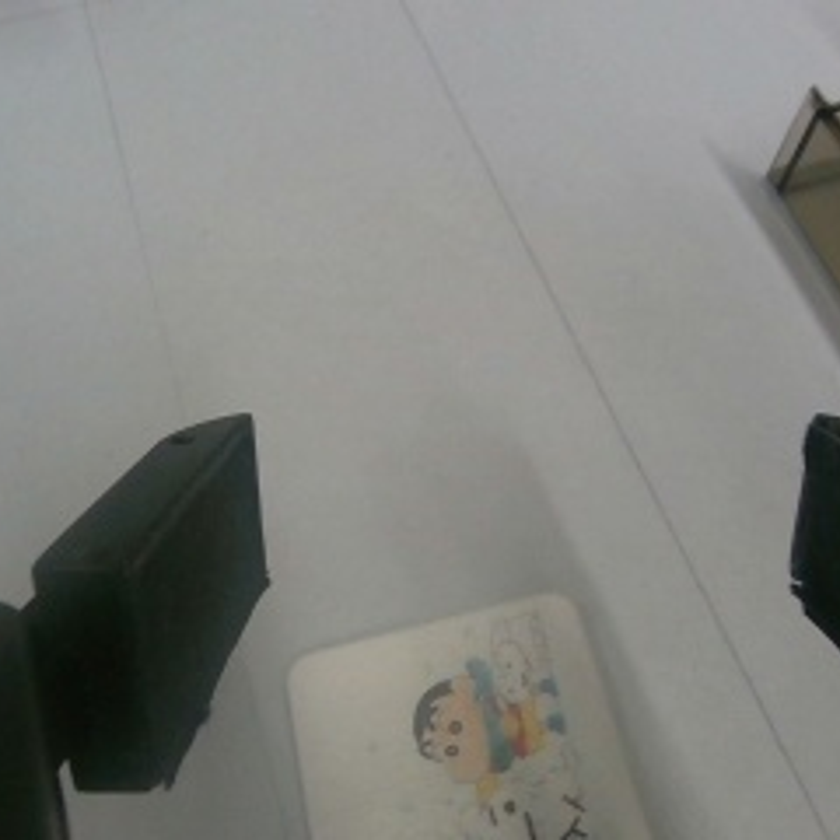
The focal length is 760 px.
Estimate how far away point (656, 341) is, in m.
0.18
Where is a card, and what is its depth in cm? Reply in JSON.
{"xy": [460, 743], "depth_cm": 13.7}
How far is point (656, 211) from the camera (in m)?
0.20
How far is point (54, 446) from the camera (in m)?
0.17
